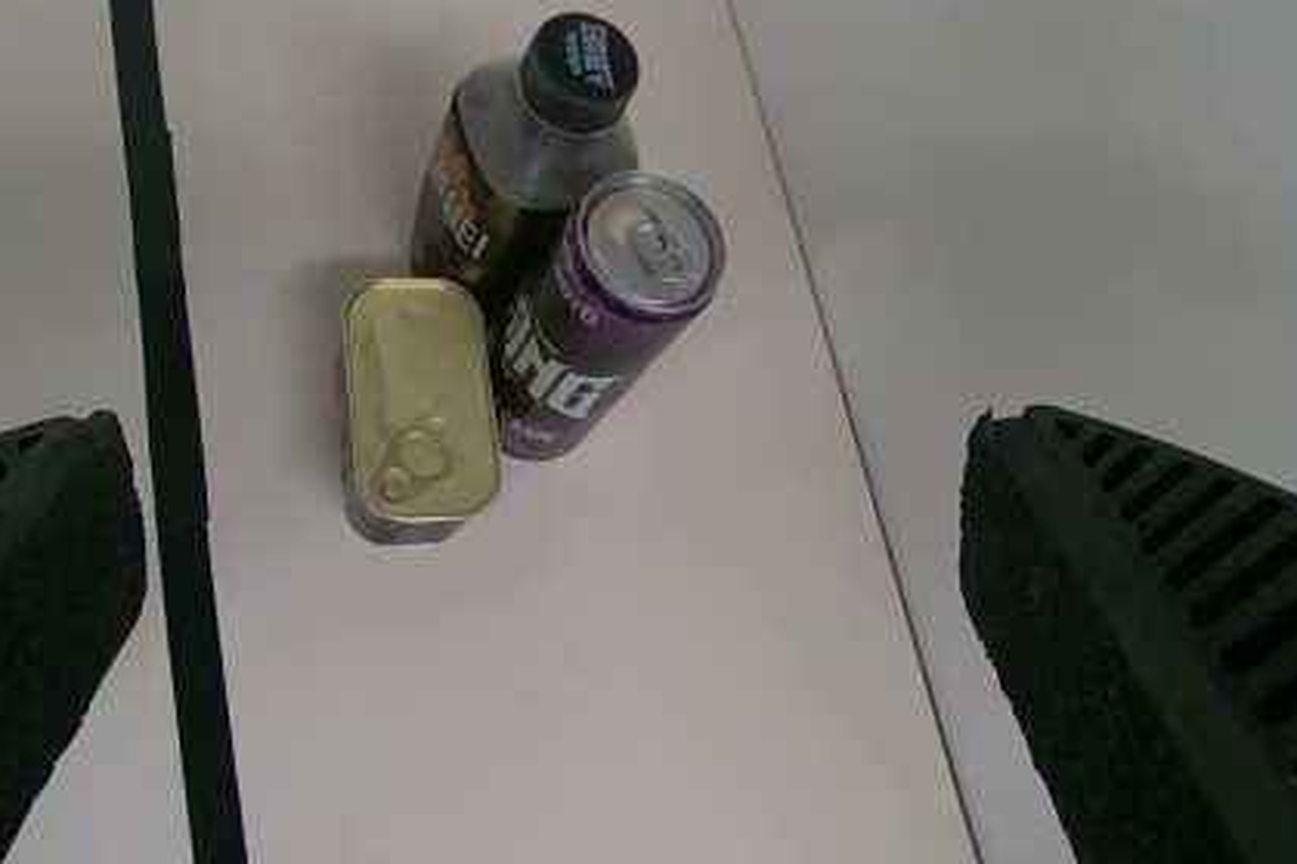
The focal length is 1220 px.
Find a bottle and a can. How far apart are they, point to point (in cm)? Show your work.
Bottle: pixel (537, 134), depth ≈ 43.3 cm
Can: pixel (633, 267), depth ≈ 41.0 cm
Difference across the image ≈ 6.0 cm
Depth difference = 43.3 − 41.0 = 2.3 cm
Total distance = √(difference across the image² + depth difference²) = √(6.0² + 2.3²) = 6.4 cm
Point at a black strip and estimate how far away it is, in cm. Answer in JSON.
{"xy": [153, 159], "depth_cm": 52.5}
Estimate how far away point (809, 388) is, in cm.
60.0
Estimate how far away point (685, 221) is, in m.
0.424
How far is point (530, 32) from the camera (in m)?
0.625
